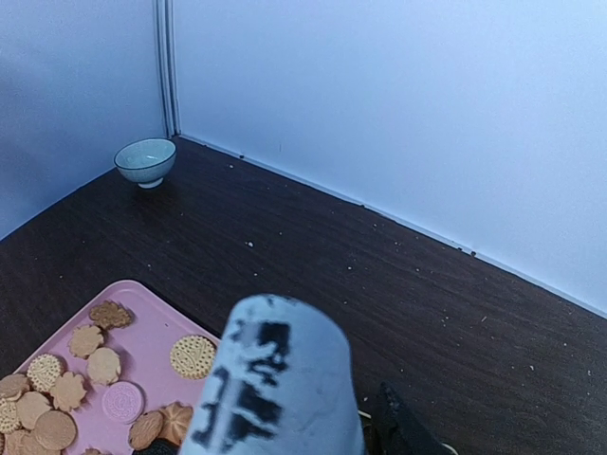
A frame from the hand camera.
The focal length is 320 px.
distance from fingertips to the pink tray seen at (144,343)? 0.282 meters
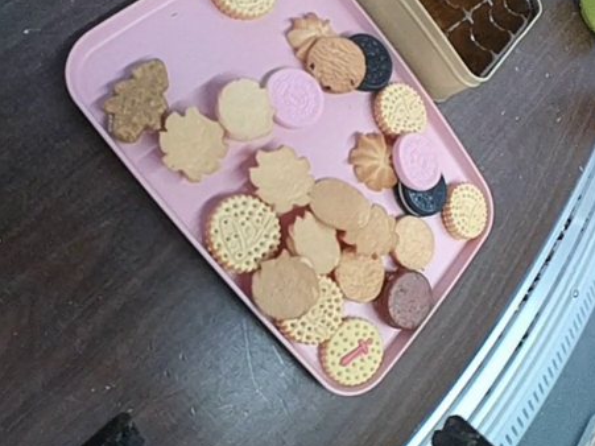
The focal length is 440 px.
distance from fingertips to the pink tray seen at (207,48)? 0.258 meters
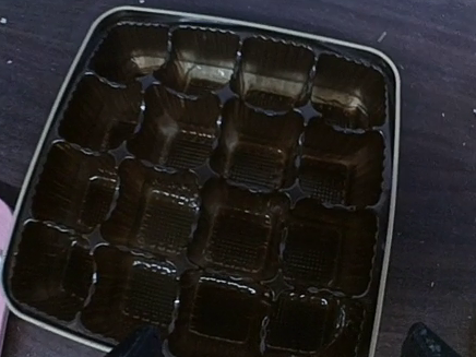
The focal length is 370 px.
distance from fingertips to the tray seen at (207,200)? 0.103 meters
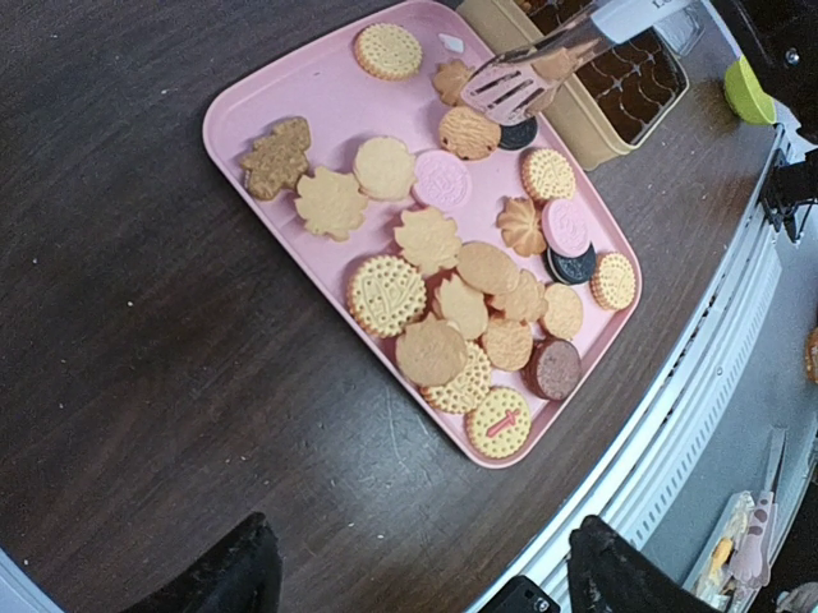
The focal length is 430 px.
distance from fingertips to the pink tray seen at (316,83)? 0.267 meters
